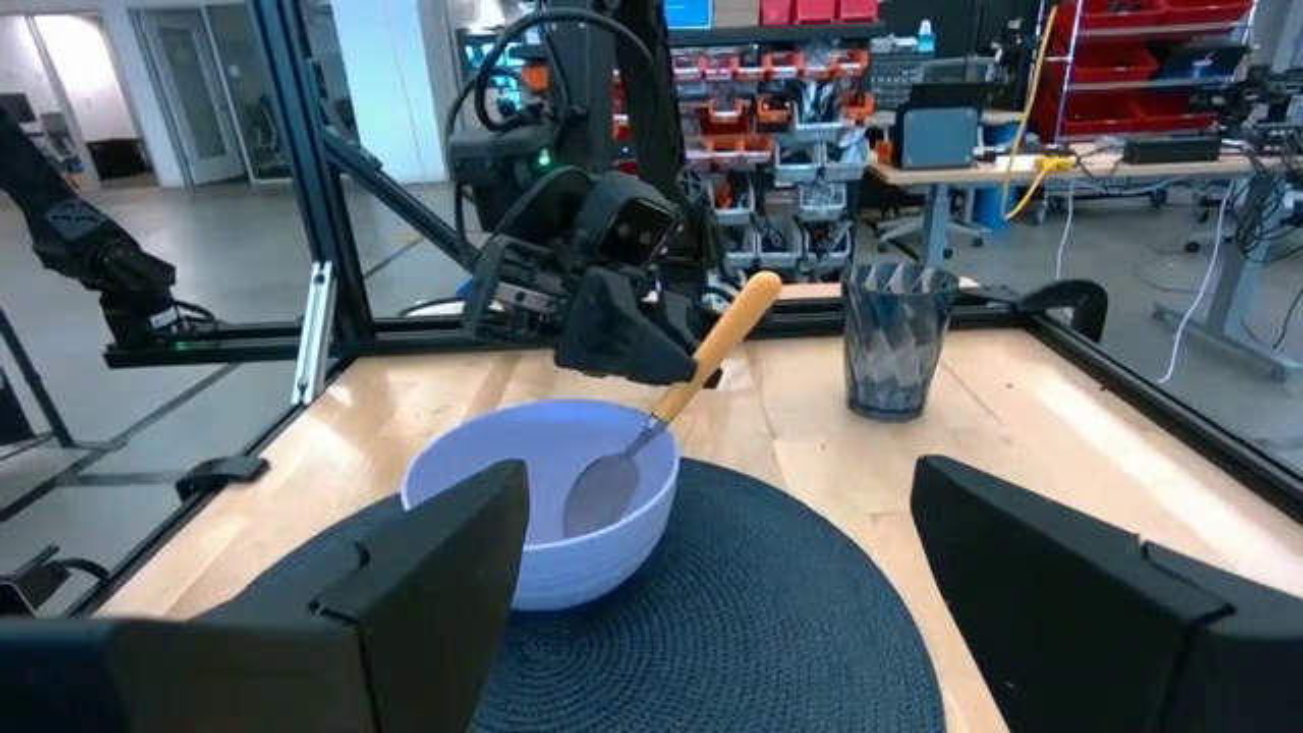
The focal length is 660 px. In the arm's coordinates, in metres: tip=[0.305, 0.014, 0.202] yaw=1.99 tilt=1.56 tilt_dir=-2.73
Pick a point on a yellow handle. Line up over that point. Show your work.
Yellow handle: at (727, 324)
Where the gripper would land: below the image
Offset right in the image ≈ 0.023 m
Offset up in the image ≈ 0.222 m
Image right, in the arm's axes = (cos(yaw), sin(yaw)) = (cos(1.99), sin(1.99)) = (-0.407, 0.913)
Image up, in the arm's axes = (-sin(yaw), cos(yaw)) = (-0.913, -0.407)
Move = offset right × image right + offset up × image up = 0.023 × (-0.407, 0.913) + 0.222 × (-0.913, -0.407) = (-0.212, -0.069) m
New position = tip + move = (0.305, 0.014) + (-0.212, -0.069) = (0.093, -0.055) m
Distance to move = √((-0.212)² + (-0.069)²) = 0.223 m
Lined up before moving (within 0.02 m)? 0.223 ≥ 0.02, so no
